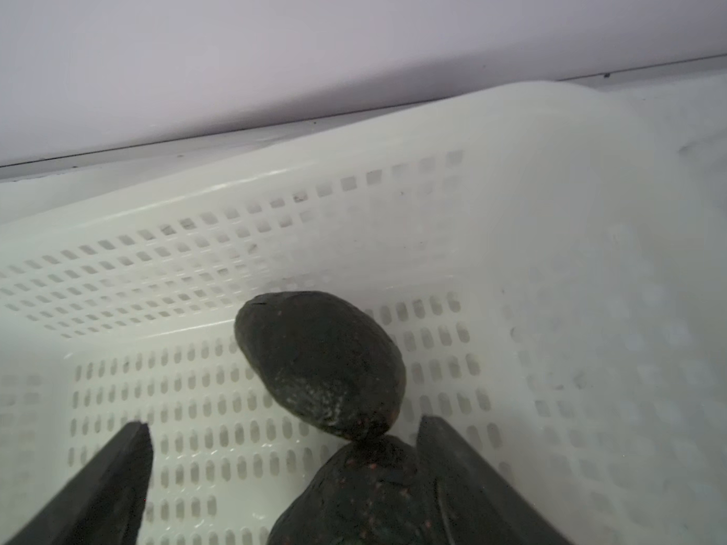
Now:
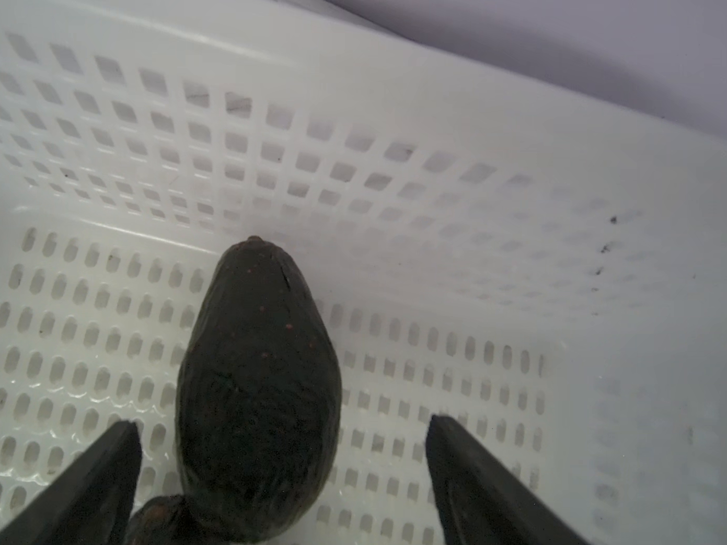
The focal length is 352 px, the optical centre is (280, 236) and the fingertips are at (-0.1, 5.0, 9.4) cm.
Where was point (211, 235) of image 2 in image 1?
[218, 310]
